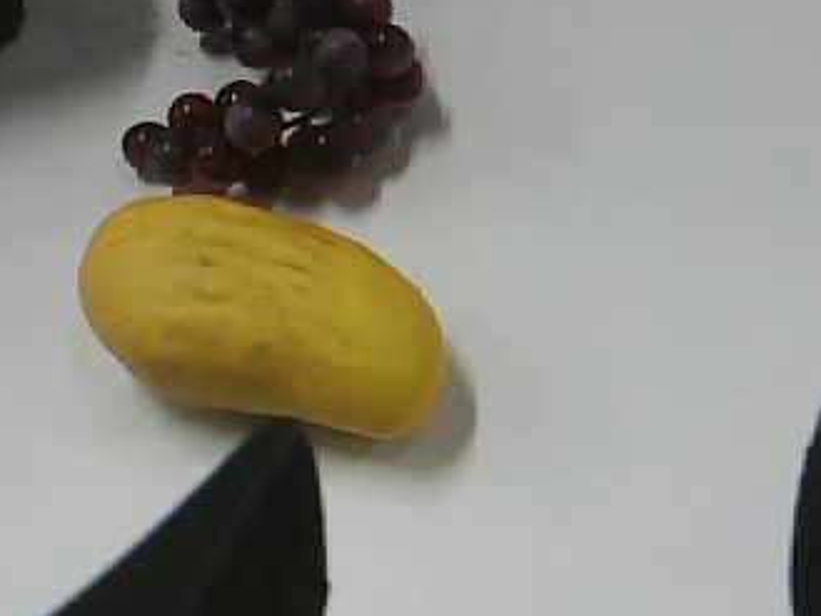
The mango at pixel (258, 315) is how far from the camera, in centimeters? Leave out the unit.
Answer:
33.4
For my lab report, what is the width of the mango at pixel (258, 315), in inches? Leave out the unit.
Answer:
2.3
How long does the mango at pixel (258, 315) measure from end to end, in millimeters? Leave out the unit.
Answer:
108
